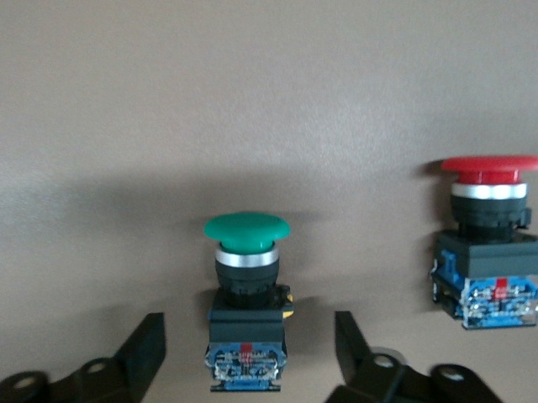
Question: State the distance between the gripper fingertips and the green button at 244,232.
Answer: About 0.053 m

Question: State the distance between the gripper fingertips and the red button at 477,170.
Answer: About 0.126 m

